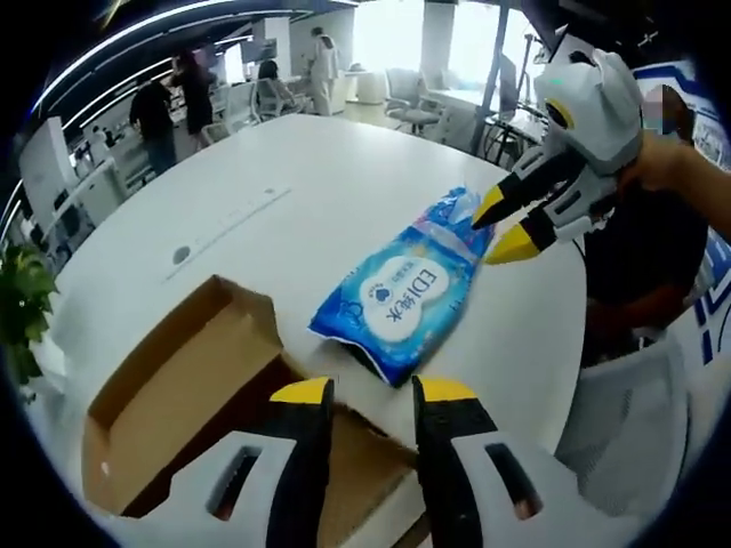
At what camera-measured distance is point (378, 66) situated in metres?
3.21

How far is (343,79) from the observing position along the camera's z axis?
9.882 feet

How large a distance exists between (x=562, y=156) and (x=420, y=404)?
0.683 ft

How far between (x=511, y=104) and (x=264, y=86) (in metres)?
2.46

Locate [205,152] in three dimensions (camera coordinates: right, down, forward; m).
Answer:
(-0.610, -0.431, 0.630)

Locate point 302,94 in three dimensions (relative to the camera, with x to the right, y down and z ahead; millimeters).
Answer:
(-1027, -2528, 2632)

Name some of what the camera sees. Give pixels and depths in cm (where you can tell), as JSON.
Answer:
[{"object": "table", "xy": [320, 194], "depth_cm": 42.1}, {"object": "shoe box", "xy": [183, 394]}]

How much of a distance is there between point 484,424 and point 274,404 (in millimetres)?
78

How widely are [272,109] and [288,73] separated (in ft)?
7.26

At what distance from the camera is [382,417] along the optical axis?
19.8 centimetres

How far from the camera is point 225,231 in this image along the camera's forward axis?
0.35m

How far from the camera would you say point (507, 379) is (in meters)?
0.22

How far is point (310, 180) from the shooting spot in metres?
0.45

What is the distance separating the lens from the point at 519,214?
42.0cm

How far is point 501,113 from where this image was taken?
583 mm

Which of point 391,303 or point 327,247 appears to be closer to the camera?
point 391,303

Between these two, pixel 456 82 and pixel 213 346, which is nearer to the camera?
pixel 213 346

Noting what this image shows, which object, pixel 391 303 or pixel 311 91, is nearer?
pixel 391 303
